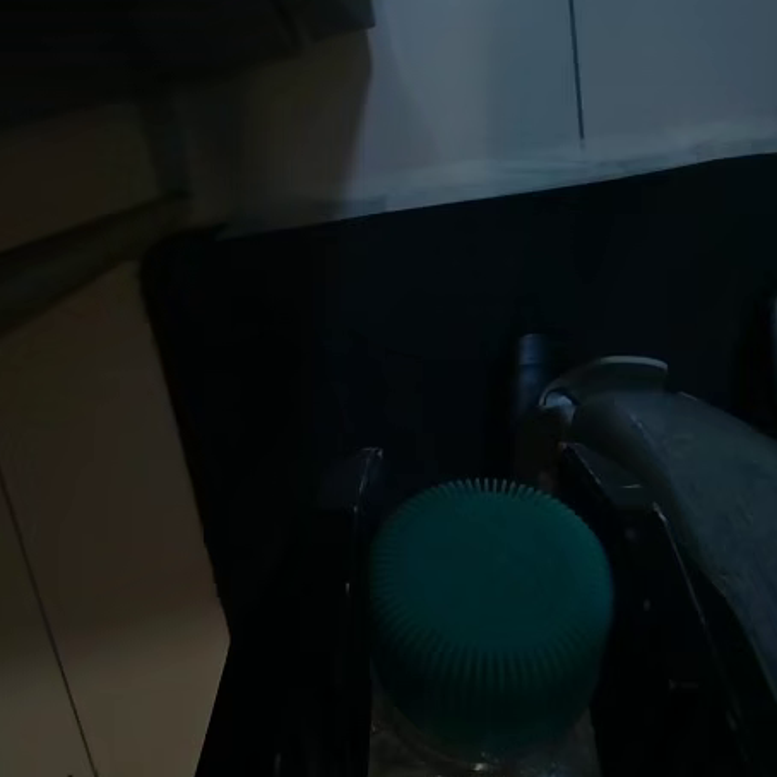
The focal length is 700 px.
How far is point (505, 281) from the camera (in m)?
0.623
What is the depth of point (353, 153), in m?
0.599
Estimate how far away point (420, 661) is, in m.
0.070
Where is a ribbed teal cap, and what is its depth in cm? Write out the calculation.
Pixel: (492, 601)
Edges: (491, 481), (491, 757)
Size in the image = 757 - 481 = 276 px
Real size ≈ 3.0 cm
Depth = focal length · real size / size in the image = 700 · 3.0 / 276 = 7.6 cm
